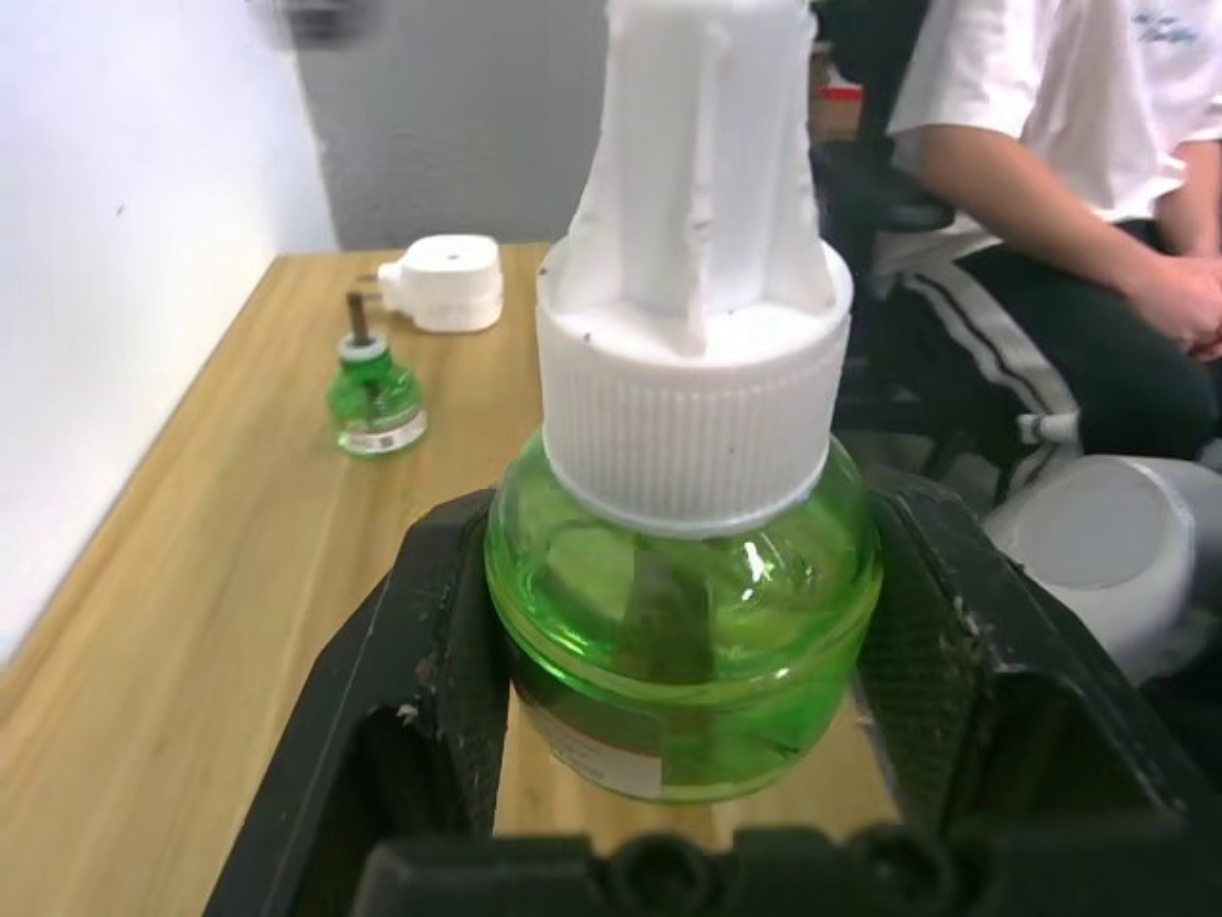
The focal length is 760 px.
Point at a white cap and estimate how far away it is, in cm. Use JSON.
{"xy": [694, 306], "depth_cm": 5.9}
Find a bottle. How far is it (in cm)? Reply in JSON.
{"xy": [379, 419], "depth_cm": 35.9}
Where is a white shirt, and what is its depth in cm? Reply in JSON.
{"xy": [1100, 85], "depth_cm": 83.9}
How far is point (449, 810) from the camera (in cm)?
6.5
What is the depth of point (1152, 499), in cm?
29.2
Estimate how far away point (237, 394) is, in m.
0.416
